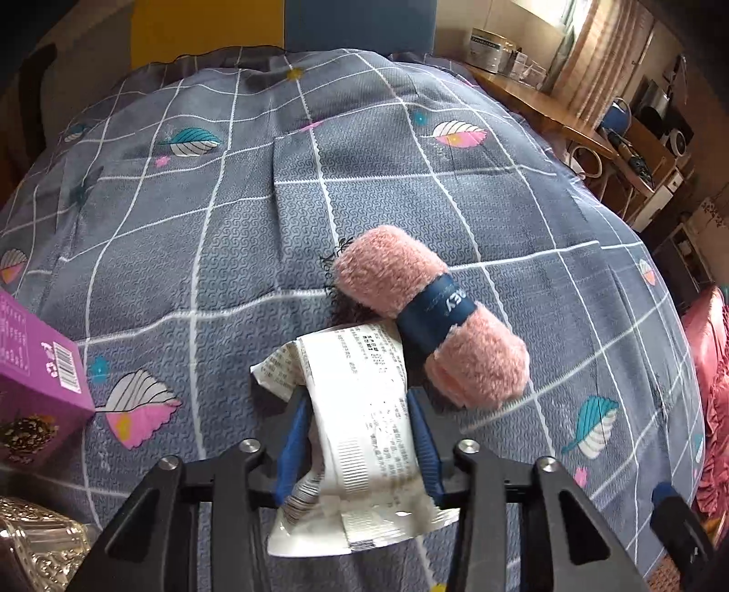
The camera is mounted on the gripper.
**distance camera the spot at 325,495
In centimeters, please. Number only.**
8.7

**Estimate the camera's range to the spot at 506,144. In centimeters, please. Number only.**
24.8

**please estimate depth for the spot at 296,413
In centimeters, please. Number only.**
9.3

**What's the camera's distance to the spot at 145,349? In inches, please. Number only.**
5.5

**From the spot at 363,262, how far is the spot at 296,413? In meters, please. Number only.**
0.086

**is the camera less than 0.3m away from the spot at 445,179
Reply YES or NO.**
YES.

